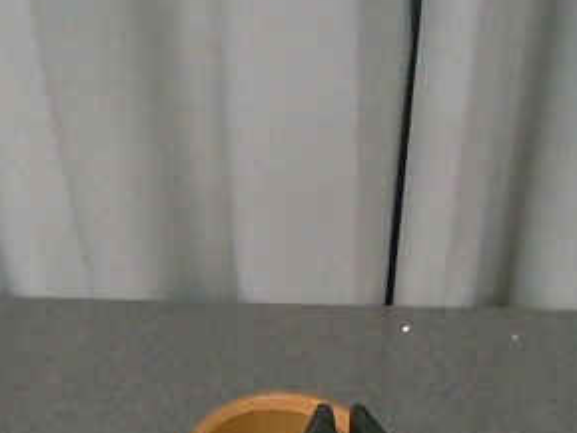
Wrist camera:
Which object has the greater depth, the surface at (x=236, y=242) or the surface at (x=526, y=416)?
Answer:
The surface at (x=236, y=242)
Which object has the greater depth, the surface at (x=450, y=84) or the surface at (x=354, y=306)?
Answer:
The surface at (x=354, y=306)
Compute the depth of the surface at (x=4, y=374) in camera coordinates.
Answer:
558 mm
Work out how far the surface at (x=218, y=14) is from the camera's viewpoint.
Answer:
556 mm
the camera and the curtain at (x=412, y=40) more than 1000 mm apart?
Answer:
No
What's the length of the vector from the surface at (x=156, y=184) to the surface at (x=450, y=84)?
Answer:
230 mm
